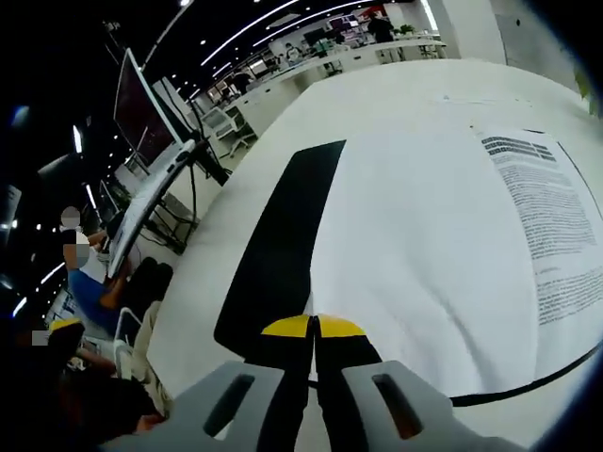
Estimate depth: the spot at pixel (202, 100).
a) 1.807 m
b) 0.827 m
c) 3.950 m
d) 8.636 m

c

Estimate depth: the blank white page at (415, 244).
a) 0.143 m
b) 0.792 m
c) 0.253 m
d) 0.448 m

a

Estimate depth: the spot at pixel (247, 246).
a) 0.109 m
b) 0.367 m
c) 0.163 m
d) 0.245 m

d

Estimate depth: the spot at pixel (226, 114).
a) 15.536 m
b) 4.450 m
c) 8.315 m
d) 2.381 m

d

